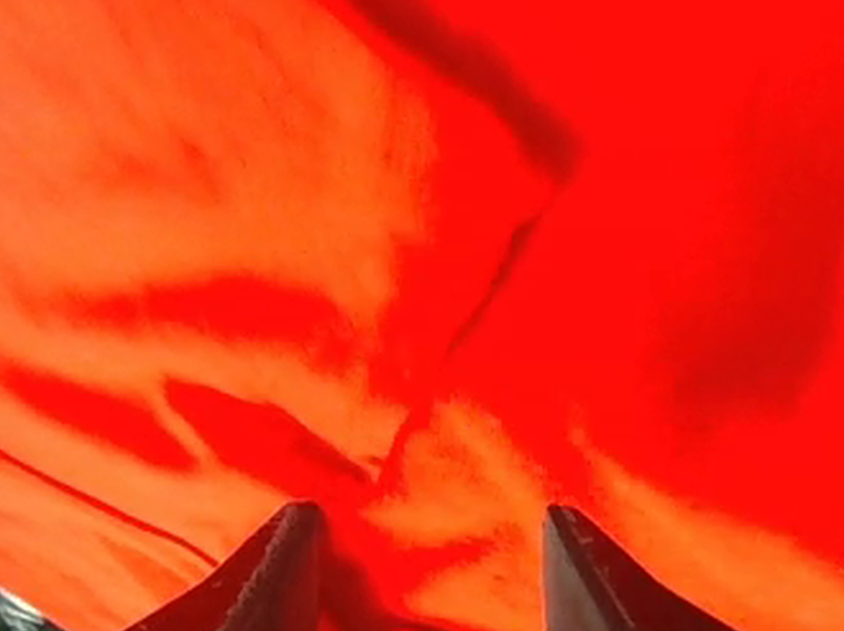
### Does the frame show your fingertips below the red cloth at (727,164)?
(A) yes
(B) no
A

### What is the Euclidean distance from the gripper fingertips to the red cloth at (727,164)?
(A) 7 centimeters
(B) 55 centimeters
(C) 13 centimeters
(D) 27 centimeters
A

